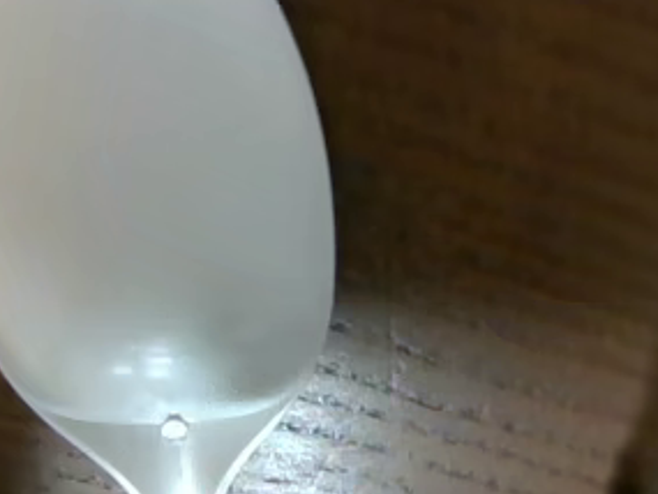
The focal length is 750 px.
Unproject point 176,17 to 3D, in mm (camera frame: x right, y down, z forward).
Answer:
(-14, -21, 67)

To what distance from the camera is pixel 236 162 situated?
7.3 cm

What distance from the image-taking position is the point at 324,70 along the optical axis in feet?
0.234

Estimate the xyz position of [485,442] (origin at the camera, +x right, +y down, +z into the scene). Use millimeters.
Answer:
(19, 23, 90)

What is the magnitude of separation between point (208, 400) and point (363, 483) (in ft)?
0.075

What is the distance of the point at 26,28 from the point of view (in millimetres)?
67

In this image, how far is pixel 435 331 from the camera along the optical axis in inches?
3.29

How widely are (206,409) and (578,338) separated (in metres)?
0.042

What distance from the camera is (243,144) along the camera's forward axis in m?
0.072

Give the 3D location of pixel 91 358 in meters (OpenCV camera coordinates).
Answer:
(-0.026, 0.012, 0.080)

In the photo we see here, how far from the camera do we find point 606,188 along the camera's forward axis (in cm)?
7.7

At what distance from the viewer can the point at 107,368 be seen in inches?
3.17

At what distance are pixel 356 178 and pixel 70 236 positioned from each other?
0.030 meters

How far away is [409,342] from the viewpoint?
0.275 feet

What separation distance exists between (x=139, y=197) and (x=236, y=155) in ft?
0.035

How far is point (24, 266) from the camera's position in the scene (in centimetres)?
7.5
